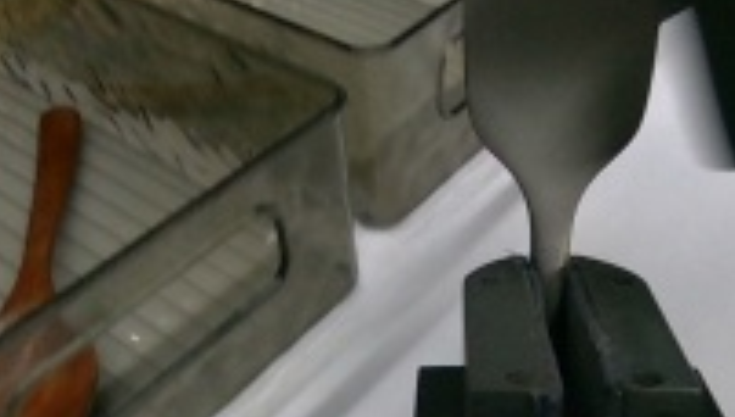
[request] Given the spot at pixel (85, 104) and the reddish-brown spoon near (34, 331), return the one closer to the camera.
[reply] It looks like the reddish-brown spoon near (34, 331) is nearer.
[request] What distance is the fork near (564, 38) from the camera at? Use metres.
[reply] 0.084 m, roughly.
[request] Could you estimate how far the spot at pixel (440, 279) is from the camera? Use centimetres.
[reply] Somewhere near 28.0 cm.
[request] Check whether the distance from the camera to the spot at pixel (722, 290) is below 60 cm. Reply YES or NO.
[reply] YES
